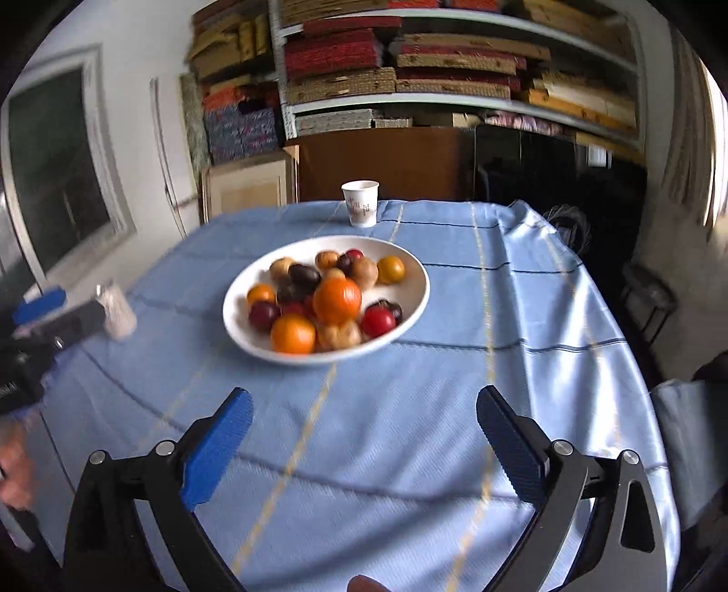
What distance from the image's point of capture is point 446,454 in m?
0.20

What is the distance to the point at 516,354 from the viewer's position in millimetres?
261

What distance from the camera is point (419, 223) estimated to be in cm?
54.4

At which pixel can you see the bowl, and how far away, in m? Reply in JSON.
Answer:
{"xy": [240, 313], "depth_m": 0.330}

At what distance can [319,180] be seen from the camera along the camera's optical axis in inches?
51.69

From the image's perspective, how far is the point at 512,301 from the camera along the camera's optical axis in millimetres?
320

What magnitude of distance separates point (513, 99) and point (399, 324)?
1333 millimetres

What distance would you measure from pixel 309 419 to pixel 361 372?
7.0 centimetres

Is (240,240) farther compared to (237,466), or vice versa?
(240,240)

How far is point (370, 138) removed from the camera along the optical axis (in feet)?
3.79

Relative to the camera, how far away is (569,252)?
399 mm

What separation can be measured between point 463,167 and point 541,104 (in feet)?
1.73

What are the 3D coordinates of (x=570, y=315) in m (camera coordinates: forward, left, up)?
(0.288, -0.260, -0.007)

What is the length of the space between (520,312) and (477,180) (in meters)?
1.02

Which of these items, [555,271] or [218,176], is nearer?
[555,271]

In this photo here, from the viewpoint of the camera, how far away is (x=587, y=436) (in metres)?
0.17

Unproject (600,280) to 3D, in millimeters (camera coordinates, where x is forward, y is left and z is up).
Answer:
(1105, -1258, 159)
